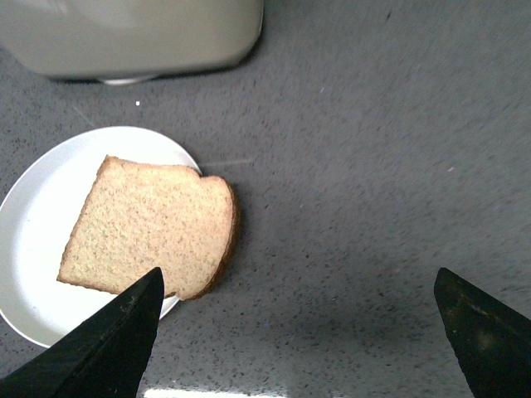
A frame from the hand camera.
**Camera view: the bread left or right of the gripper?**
Left

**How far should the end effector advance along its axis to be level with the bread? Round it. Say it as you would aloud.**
Fourteen centimetres

